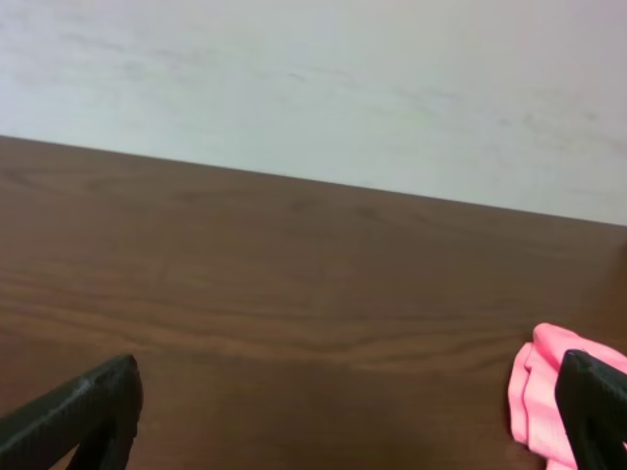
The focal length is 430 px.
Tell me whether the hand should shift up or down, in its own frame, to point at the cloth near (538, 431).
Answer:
down
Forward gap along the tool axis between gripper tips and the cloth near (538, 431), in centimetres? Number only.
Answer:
13.0
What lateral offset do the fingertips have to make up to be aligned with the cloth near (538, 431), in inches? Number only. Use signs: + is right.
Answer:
+5.1
